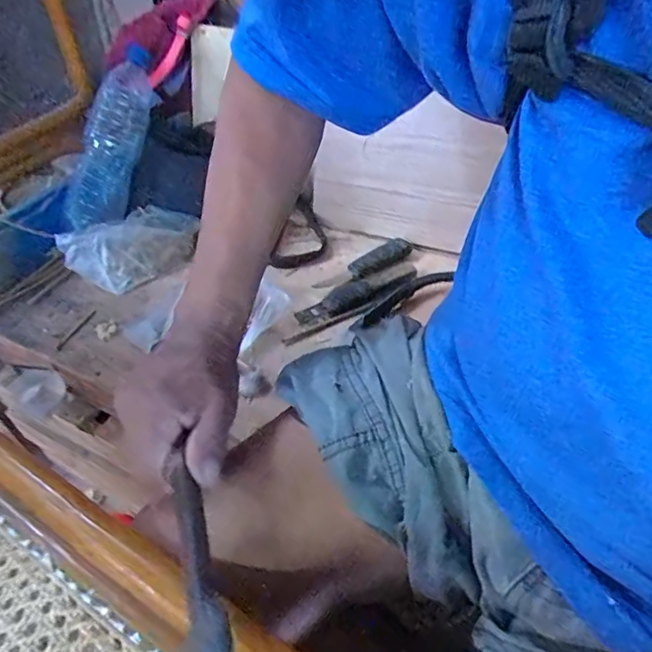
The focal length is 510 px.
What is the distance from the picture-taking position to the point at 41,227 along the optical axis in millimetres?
665

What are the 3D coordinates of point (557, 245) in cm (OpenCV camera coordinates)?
(10.2, -3.6, 22.2)

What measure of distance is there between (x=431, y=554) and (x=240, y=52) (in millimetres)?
351

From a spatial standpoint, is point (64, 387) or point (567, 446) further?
point (64, 387)

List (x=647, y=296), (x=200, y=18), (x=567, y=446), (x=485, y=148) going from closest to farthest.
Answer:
(x=647, y=296) < (x=567, y=446) < (x=485, y=148) < (x=200, y=18)

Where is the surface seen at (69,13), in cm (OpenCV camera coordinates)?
(-42.4, -51.7, 83.6)

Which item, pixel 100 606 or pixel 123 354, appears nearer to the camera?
pixel 100 606

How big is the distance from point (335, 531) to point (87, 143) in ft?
2.07

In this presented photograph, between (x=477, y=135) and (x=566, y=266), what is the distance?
0.48m

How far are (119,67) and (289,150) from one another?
1.743ft

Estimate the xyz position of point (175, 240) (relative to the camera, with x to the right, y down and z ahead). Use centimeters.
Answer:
(-21.1, -12.0, 70.8)

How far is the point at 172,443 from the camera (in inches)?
12.12

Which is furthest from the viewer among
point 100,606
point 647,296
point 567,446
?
point 100,606

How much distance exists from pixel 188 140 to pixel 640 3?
77.8cm

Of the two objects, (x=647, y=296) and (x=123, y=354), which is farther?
(x=123, y=354)

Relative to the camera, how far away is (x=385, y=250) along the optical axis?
65.7cm

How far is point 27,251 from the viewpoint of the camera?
2.171 feet

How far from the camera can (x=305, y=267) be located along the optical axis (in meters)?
0.65

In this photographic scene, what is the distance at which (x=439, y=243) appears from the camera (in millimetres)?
693

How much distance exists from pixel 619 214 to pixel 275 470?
0.24 meters

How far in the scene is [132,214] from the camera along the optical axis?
0.72 meters

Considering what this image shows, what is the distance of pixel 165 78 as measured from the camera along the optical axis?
78.7 cm

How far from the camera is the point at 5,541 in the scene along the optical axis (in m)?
0.32
